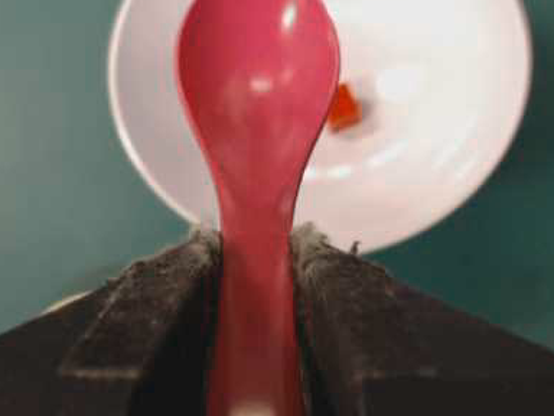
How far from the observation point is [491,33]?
0.36 meters

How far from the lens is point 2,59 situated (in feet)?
1.43

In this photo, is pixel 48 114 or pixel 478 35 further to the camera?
pixel 48 114

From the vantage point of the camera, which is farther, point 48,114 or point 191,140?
point 48,114

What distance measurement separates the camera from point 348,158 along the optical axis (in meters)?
0.39

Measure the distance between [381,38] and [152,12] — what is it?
0.10m

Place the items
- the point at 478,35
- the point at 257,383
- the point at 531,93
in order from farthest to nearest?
the point at 531,93 → the point at 478,35 → the point at 257,383

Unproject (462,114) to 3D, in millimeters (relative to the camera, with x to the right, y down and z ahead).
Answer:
(72, -36, 368)

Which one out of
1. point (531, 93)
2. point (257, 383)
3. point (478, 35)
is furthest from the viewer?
point (531, 93)

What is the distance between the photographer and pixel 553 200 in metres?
0.39

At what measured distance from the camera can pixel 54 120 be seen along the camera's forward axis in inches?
16.66

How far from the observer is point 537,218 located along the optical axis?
0.39 meters

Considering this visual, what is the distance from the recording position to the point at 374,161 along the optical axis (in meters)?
0.39

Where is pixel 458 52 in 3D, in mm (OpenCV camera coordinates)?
(72, -62, 376)

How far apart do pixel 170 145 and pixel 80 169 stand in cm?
6.9

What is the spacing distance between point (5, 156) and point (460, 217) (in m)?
0.20

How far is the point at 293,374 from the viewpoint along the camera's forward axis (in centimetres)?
15.3

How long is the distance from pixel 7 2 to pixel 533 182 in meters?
0.26

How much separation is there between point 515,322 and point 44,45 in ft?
0.80

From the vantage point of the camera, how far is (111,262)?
399 mm

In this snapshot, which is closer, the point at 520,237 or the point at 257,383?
the point at 257,383

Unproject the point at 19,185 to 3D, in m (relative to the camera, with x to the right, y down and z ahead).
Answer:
(-0.114, -0.010, 0.414)

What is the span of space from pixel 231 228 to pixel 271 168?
0.044 ft
